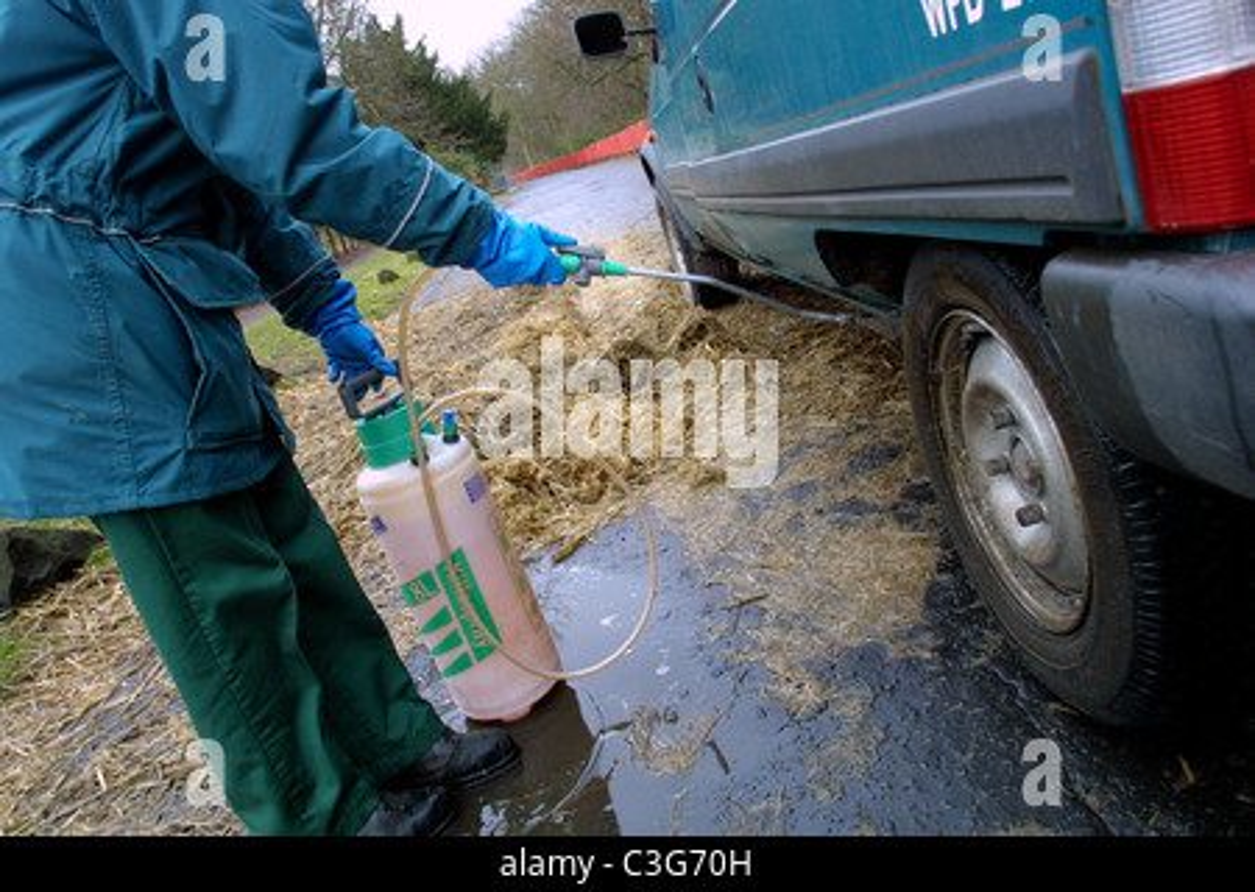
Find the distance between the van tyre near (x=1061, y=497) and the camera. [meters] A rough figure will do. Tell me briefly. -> 1.12 m, roughly.
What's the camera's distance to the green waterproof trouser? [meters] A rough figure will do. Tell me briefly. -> 1.25 m, roughly.
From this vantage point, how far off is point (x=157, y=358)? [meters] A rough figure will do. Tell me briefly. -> I'd estimate 1.13 m.
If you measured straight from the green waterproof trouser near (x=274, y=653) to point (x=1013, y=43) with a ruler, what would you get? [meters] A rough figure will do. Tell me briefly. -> It's about 1.11 m.
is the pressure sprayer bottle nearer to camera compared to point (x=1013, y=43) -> No.
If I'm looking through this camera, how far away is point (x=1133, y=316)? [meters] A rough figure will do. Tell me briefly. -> I'd estimate 0.82 m.
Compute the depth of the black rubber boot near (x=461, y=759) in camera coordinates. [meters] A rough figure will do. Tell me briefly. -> The black rubber boot near (x=461, y=759) sits about 1.43 m away.
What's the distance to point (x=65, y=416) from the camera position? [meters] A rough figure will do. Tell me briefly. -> About 1.09 m from the camera.
